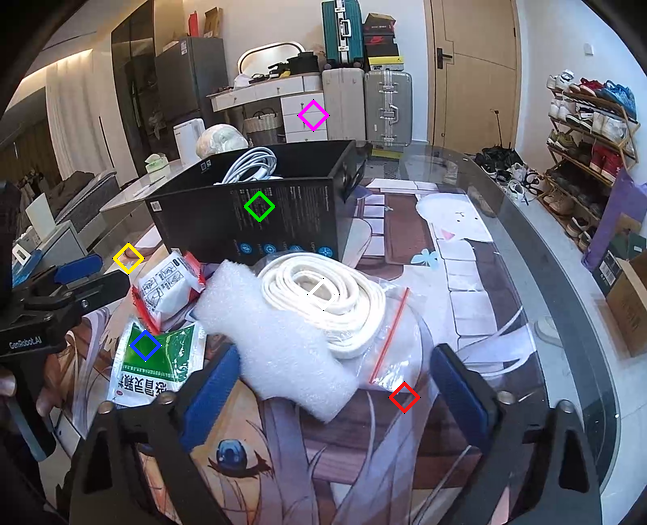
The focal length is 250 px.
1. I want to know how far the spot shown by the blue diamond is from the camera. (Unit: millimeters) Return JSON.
{"estimate_mm": 123}
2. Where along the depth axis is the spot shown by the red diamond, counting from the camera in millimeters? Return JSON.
{"estimate_mm": 114}
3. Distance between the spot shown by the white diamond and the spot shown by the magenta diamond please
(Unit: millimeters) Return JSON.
{"estimate_mm": 1956}
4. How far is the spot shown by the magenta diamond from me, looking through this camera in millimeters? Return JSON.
{"estimate_mm": 1614}
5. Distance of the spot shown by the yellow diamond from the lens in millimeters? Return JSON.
{"estimate_mm": 235}
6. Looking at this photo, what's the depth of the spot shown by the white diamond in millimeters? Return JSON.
{"estimate_mm": 150}
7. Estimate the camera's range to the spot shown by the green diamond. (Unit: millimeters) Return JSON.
{"estimate_mm": 157}
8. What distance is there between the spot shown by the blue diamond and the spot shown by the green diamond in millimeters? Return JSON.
{"estimate_mm": 122}
